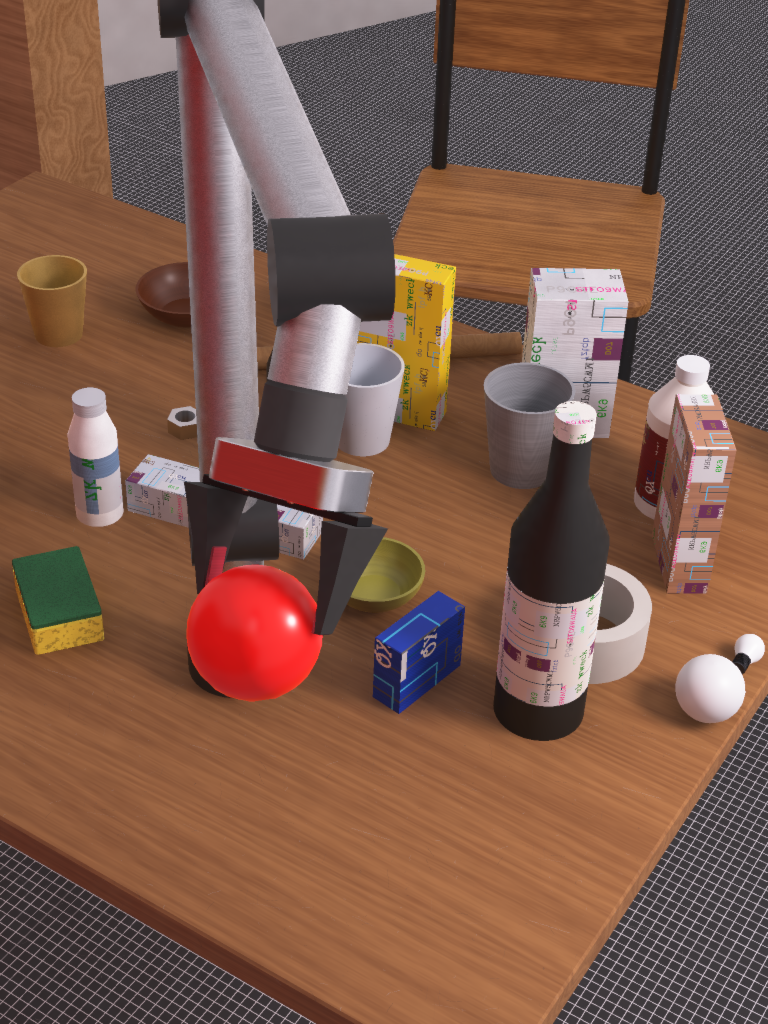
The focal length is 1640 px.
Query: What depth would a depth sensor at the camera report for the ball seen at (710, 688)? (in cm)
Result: Approximately 133 cm.
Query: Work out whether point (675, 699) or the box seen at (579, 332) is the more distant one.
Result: The box seen at (579, 332).
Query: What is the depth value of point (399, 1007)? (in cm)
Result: Approximately 114 cm.
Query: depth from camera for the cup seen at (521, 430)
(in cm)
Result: Approximately 156 cm.
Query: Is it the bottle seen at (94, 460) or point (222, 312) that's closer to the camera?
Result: Point (222, 312).
